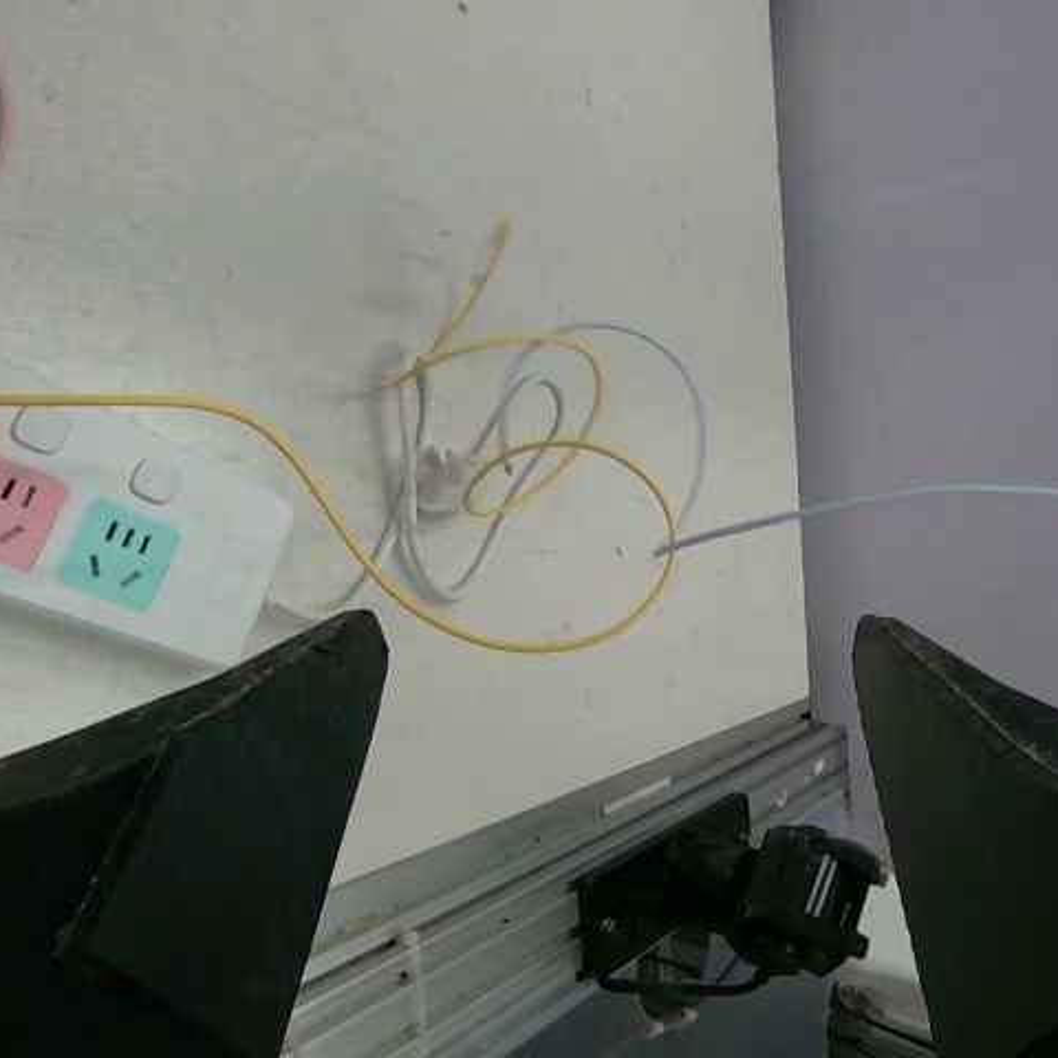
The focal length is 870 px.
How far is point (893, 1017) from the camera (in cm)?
80.1
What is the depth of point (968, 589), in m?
0.77
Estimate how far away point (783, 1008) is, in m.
0.76
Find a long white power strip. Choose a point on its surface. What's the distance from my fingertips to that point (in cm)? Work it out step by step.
Where the fingertips would meet: pixel (615, 635), depth ≈ 14.9 cm
Long white power strip: pixel (93, 523), depth ≈ 31.5 cm
Forward = object depth − fingertip depth = 31.5 − 14.9 = 16.6 cm
Right of the fingertips ≈ -19.8 cm
Down from the fingertips ≈ -2.2 cm
Total distance = √(forward² + right² + down²) = √(16.6² + (-19.8)² + (-2.2)²) = 25.9 cm
